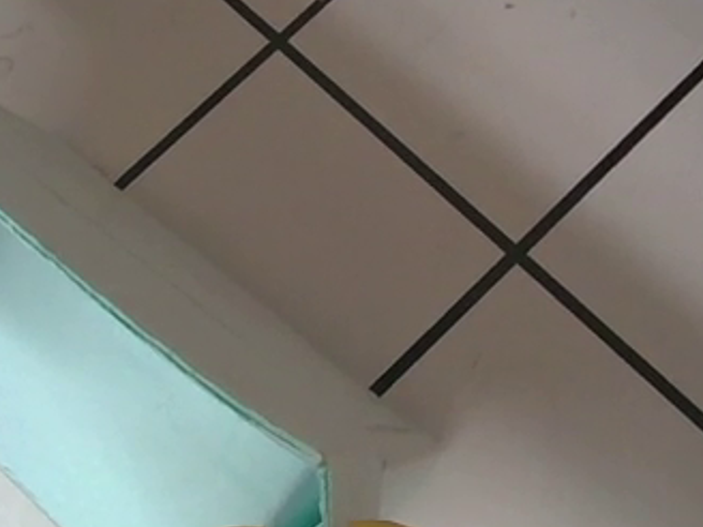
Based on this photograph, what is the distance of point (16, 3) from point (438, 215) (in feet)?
0.53

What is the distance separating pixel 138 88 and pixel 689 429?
189 millimetres

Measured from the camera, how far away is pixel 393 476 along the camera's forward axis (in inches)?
8.97

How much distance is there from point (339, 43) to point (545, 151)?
0.07 meters

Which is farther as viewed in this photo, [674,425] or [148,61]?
[148,61]

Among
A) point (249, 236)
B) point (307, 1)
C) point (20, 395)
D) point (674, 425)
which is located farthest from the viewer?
point (307, 1)

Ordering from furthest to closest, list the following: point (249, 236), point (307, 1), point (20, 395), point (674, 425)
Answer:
1. point (307, 1)
2. point (249, 236)
3. point (674, 425)
4. point (20, 395)

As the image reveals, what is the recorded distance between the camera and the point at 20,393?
133 mm

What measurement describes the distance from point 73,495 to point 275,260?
0.403ft

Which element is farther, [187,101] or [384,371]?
[187,101]

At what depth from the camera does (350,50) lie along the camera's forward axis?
264mm

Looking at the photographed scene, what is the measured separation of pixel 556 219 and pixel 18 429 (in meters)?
0.16

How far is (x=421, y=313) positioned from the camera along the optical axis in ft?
0.79

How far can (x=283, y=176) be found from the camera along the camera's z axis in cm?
25.4

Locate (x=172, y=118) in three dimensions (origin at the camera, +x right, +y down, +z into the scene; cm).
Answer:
(-5.6, -4.5, 26.2)

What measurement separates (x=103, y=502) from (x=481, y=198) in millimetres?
151

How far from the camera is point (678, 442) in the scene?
8.89 inches

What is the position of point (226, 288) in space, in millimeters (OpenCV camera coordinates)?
(-36, 7, 243)

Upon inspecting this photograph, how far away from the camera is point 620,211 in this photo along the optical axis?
244mm

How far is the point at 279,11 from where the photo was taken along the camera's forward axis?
26.9cm

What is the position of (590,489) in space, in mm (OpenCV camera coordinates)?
(61, 58, 224)

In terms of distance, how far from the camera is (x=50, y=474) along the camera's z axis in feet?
0.44

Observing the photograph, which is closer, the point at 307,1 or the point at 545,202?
the point at 545,202
